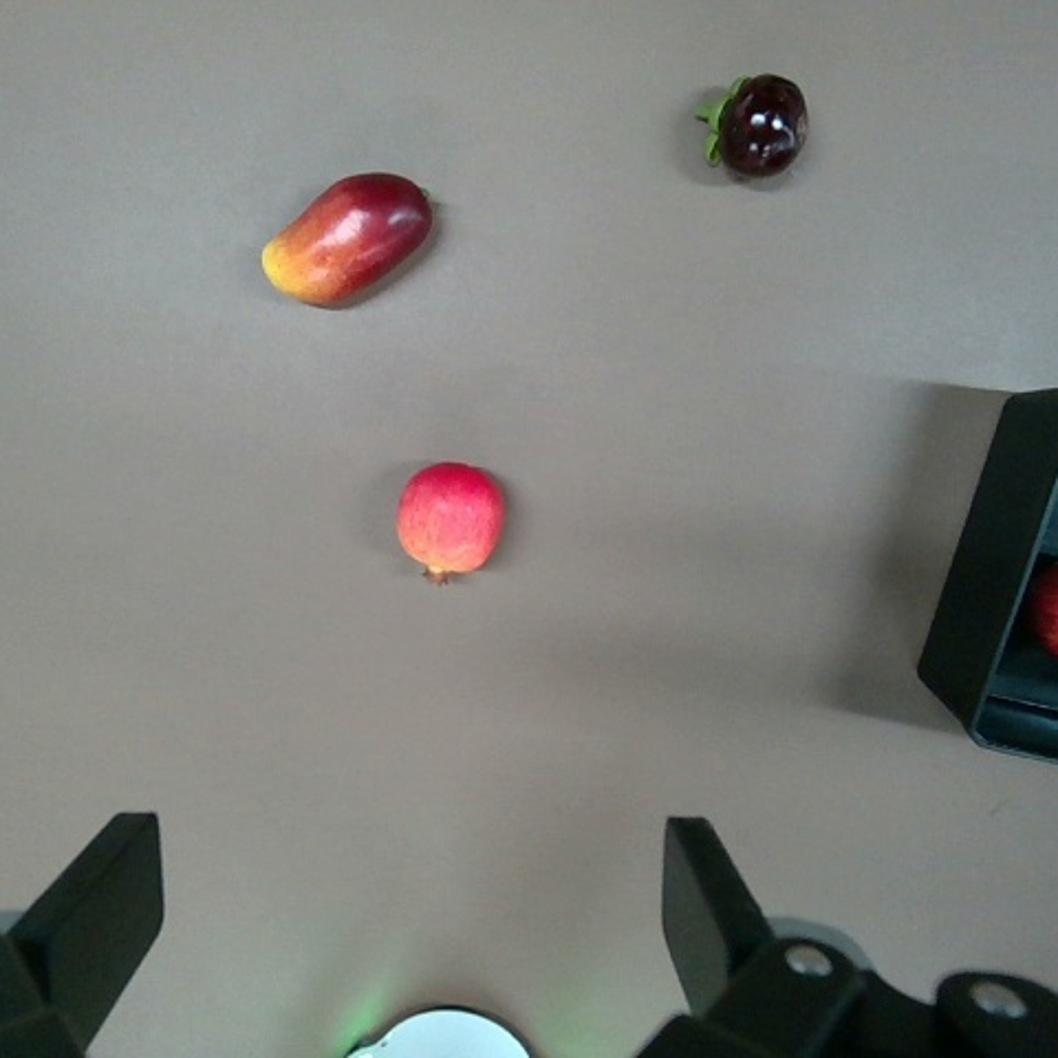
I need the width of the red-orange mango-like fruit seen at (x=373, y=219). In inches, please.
about 2.7 in
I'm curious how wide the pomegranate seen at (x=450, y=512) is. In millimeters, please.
about 72 mm
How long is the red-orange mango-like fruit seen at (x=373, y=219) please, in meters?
about 0.112 m
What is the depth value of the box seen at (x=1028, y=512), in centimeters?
about 54.1 cm
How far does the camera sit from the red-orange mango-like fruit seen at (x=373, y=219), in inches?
about 22.3 in
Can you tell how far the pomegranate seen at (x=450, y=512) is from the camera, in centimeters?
about 58.5 cm
